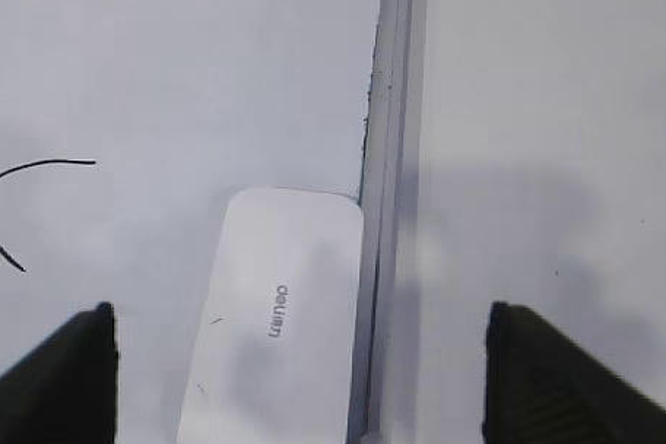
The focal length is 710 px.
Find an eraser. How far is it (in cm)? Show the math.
Position in the image: (273, 341)
Edge pixels: (197, 333), (354, 350)
Apparent span = √((354 − 197)² + (350 − 333)²) = 158 px
Physical span ≈ 6.1 cm
Depth = focal length × physical span ÷ apparent span = 710 × 6.1 ÷ 158 = 27.4 cm
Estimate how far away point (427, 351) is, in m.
0.318
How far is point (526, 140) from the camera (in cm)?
38.5
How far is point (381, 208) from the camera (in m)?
0.354
